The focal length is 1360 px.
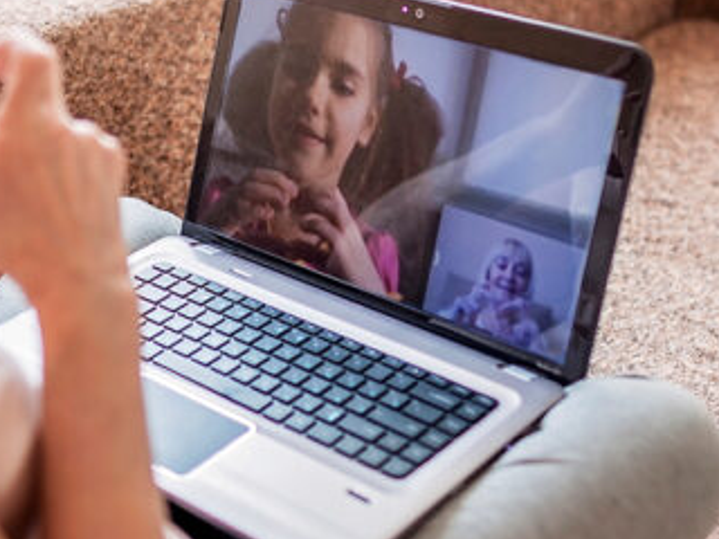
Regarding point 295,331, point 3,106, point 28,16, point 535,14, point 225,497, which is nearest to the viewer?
point 3,106

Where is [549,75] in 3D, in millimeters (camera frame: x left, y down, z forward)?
(-121, -125, 885)

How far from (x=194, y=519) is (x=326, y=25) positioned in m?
0.35

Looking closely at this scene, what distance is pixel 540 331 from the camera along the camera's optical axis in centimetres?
89

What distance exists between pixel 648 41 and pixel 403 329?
95 centimetres

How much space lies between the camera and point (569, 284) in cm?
88

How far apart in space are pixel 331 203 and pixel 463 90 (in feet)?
0.41

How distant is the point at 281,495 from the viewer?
80cm

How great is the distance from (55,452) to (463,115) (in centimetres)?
42

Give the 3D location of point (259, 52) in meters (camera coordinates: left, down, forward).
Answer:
(0.07, -0.16, 0.99)

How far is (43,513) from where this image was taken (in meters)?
0.61

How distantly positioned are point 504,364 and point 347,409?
0.38 feet

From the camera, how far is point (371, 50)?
945mm

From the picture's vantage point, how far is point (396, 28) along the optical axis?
93 centimetres

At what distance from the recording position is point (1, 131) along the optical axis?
59 cm

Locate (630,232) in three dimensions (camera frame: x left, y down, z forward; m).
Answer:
(-0.25, -0.03, 1.30)

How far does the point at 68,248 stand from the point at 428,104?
1.26ft

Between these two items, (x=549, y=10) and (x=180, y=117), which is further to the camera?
(x=549, y=10)

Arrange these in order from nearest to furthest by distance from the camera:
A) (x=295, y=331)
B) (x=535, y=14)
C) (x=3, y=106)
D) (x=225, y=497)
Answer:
(x=3, y=106) < (x=225, y=497) < (x=295, y=331) < (x=535, y=14)

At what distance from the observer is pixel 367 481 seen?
31.7 inches

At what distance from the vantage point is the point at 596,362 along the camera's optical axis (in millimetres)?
1103

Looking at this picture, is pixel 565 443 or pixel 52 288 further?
pixel 565 443

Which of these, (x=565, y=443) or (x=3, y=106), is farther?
(x=565, y=443)
